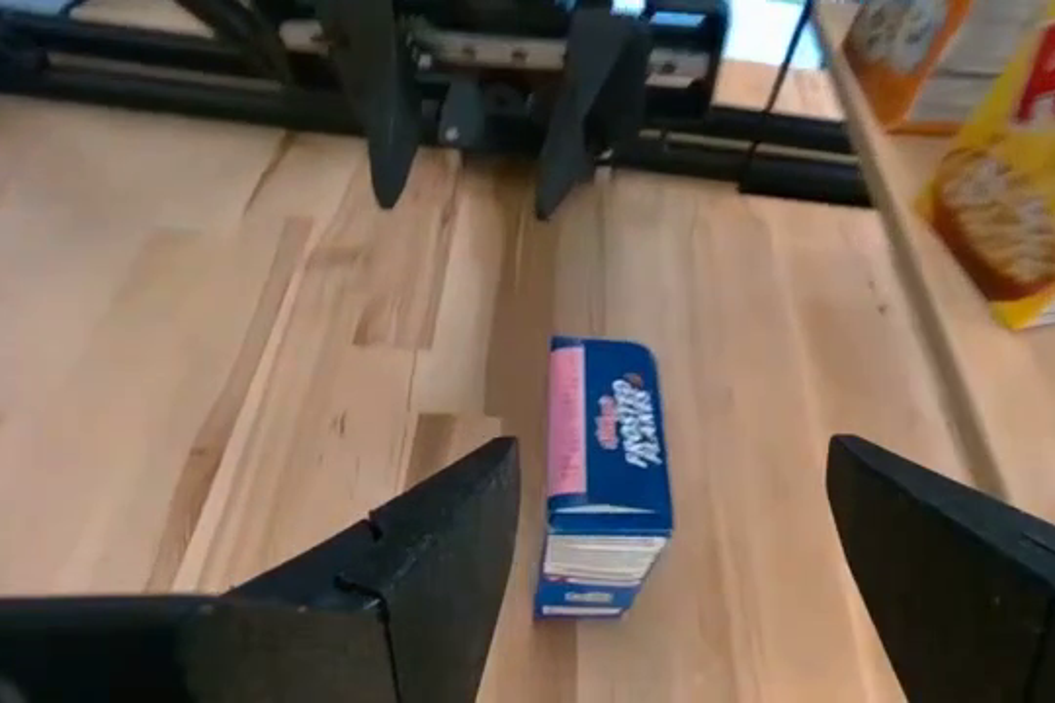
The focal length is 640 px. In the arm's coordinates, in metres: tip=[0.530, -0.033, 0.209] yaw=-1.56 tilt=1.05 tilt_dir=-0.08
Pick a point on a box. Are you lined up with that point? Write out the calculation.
Box: pixel (612, 524)
Going straight down, the gripper lands at: (572, 700)
Gap right in the picture ≈ -0.001 m
Gap up in the picture ≈ 0.028 m
Picture right, in the arm's axes = (cos(yaw), sin(yaw)) = (cos(-1.56), sin(-1.56)) = (0.011, -1.000)
Picture up, in the arm's axes = (-sin(yaw), cos(yaw)) = (1.000, 0.011)
Move = gap right · picture right + gap up · picture up = -0.001 · (0.011, -1.000) + 0.028 · (1.000, 0.011) = (0.028, 0.001) m
Target = tip + move = (0.530, -0.033) + (0.028, 0.001) = (0.558, -0.032) m
Length of the move = √(0.028² + 0.001²) = 0.028 m
Lined up (within 0.02 m)? 0.028 ≥ 0.02, so no
